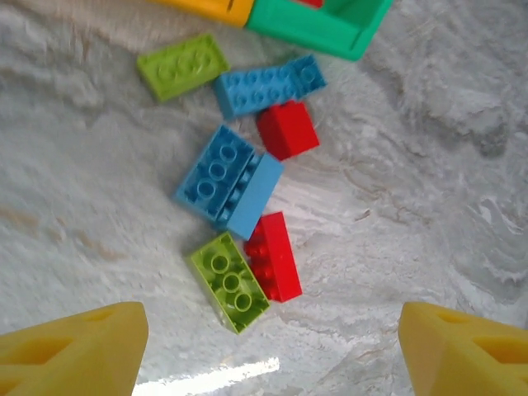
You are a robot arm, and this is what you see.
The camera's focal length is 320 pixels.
If I want the fingers aimed exactly at the green brick at (178, 68), how do I shift them without going forward?
Answer: Left: 6.8 centimeters / up: 5.6 centimeters
If the jaws kept going straight ahead, would they pass within 2 centimeters of the light blue brick at (250, 197)? (yes/no)
Answer: No
Quick check: fingertips to the green brick at (178, 68), along the approach axis, how far?
Answer: Around 18.2 centimeters
How far forward is the light blue brick at (250, 197), measured from the fingertips along where the gripper points?
Answer: Around 13.7 centimeters
